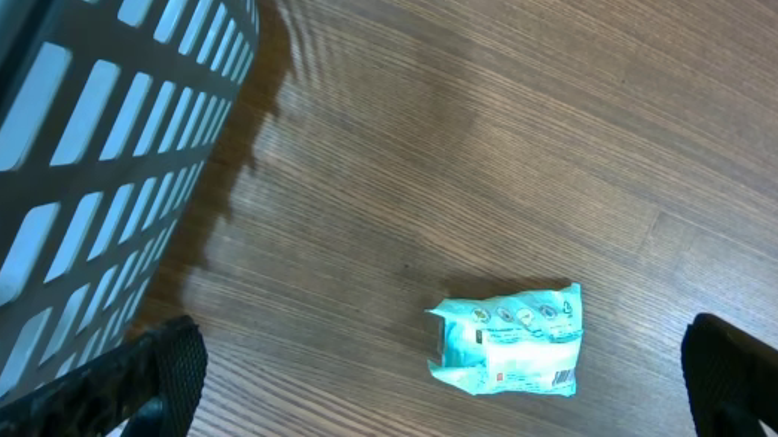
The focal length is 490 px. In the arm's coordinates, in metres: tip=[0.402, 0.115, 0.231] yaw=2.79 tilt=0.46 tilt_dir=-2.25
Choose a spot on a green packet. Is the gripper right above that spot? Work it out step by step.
Green packet: pixel (509, 347)
Going straight down, the gripper lands at: (388, 210)
Error right in the picture ≈ 0.077 m
Error up in the picture ≈ -0.086 m
Picture right, in the arm's axes = (cos(yaw), sin(yaw)) = (cos(2.79), sin(2.79)) = (-0.939, 0.344)
Picture up, in the arm's axes = (-sin(yaw), cos(yaw)) = (-0.344, -0.939)
Move = error right × picture right + error up × picture up = 0.077 × (-0.939, 0.344) + (-0.086) × (-0.344, -0.939) = (-0.043, 0.107) m
Target = tip + move = (0.402, 0.115) + (-0.043, 0.107) = (0.359, 0.222) m
Distance to move = √((-0.043)² + 0.107²) = 0.115 m
Lined up (within 0.02 m)? 0.115 ≥ 0.02, so no
